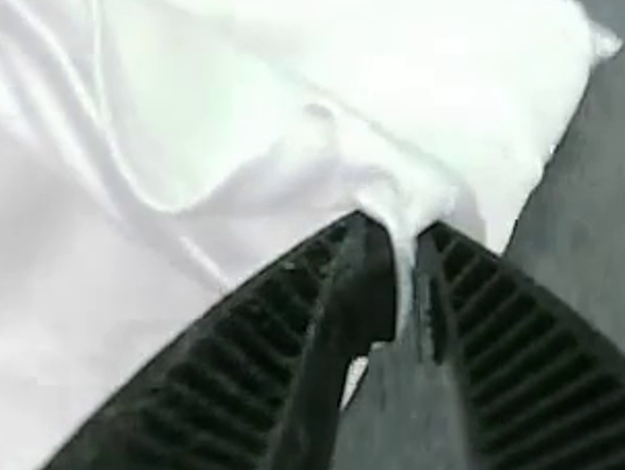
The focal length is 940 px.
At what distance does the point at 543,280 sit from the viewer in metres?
0.285

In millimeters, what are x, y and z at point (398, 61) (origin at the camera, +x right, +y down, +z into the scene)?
(24, -49, 262)

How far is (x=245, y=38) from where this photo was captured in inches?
9.89

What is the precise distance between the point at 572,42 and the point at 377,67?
6.3cm

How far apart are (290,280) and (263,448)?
0.029 metres

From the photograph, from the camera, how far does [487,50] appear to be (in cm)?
26.9

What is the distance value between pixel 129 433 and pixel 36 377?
15.2cm

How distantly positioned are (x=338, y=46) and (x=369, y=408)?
101mm

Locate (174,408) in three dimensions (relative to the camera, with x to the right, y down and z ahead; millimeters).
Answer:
(-14, 18, 101)

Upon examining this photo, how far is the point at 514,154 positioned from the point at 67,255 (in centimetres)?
12.1

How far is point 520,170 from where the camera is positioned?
260mm

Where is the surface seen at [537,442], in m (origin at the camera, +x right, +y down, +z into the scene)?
(0.022, 0.020, 0.092)

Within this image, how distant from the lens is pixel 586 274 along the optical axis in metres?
0.289

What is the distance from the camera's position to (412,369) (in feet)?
0.887

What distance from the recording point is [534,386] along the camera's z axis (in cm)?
9.9

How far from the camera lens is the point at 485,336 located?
4.29 inches

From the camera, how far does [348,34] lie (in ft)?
0.856
